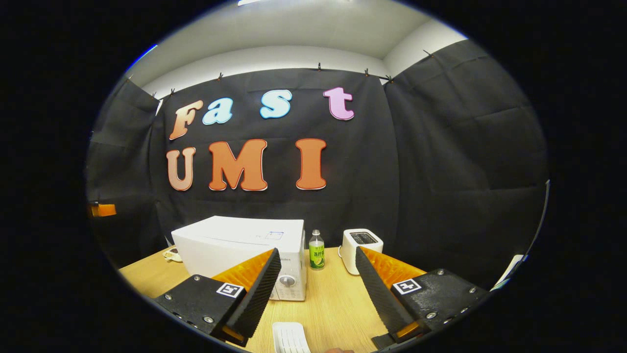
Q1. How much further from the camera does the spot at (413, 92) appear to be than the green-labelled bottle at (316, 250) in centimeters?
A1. 19.7cm

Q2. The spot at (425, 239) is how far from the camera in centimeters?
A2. 68.1cm

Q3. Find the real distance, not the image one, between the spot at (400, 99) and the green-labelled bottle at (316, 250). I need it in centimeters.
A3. 124.0cm

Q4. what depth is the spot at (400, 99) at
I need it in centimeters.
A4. 90.5cm

